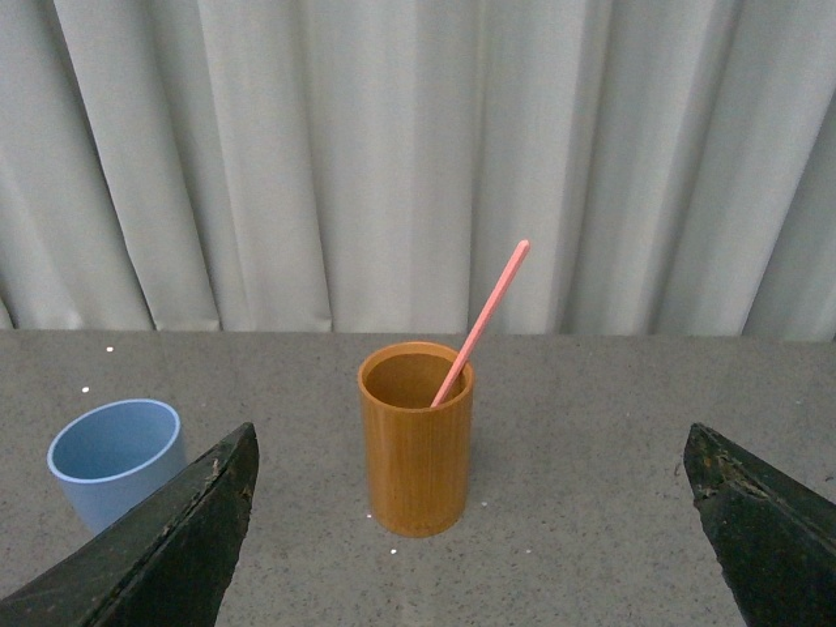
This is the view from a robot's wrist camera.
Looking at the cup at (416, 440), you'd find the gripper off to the right in this shot.
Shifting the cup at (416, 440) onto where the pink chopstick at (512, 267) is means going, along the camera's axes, 2.6 inches right, 4.6 inches up and 0.4 inches forward.
